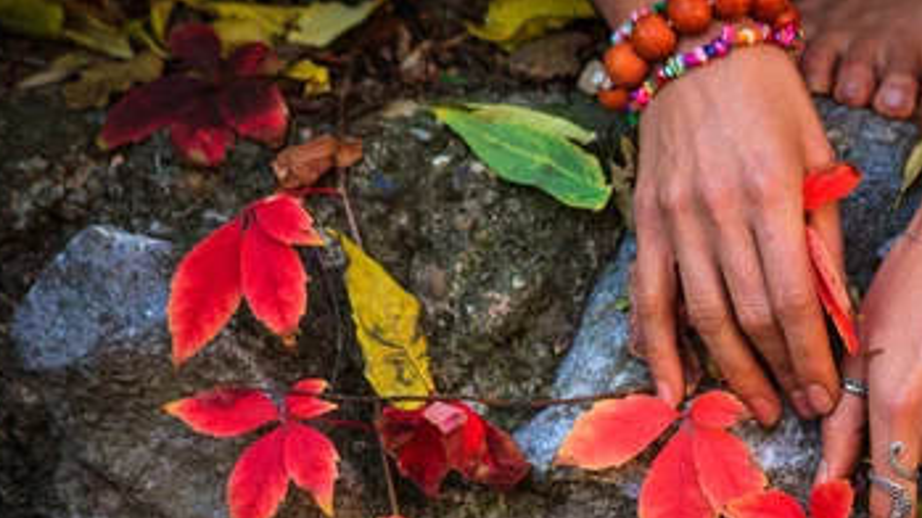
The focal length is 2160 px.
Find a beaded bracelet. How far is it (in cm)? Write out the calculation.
Pixel: (709, 56)
Edges: (627, 104), (793, 25)
Size in the image = √((793 − 627)² + (104 − 25)²) = 184 px
Actual size ≈ 6.4 cm
Distance from the camera = focal length × actual size / size in the image = 2160 × 6.4 / 184 = 75.1 cm
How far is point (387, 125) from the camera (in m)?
0.80
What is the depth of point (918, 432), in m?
0.71
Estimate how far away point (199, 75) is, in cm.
80.9
